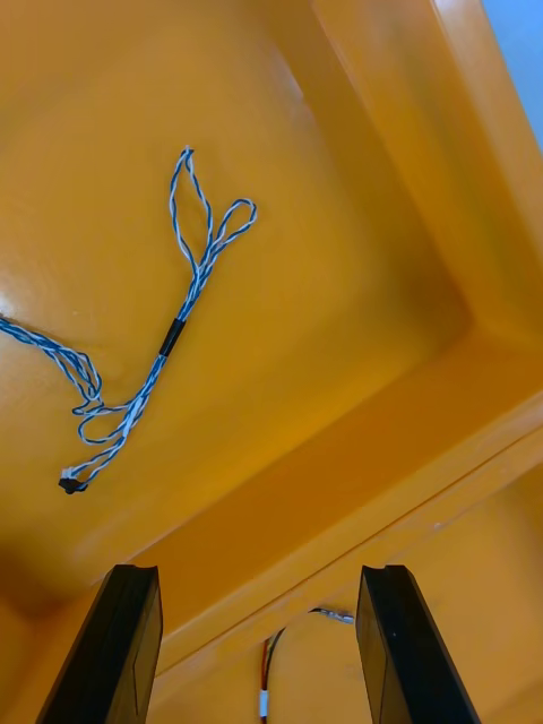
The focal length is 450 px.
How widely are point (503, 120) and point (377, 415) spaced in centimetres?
13.7

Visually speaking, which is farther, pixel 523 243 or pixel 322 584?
pixel 322 584

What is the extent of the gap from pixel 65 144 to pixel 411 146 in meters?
0.152

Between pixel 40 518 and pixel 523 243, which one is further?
pixel 40 518

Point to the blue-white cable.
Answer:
(170, 339)

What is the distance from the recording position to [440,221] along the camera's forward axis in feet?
0.693

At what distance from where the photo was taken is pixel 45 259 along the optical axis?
203 mm

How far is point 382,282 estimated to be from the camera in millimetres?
228

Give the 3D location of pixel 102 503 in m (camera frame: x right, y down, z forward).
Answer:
(-0.086, 0.077, 0.239)

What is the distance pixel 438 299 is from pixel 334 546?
0.135 m

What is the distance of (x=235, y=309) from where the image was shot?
22.1 centimetres

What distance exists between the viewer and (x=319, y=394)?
0.782ft

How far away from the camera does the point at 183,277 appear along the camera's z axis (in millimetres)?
213

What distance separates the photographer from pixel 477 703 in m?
0.319

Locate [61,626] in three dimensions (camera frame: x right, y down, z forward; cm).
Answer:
(-10.9, 14.4, 24.1)

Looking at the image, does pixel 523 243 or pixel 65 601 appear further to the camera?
pixel 65 601

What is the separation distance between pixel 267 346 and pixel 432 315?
3.53 inches

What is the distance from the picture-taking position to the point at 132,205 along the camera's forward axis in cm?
20.2
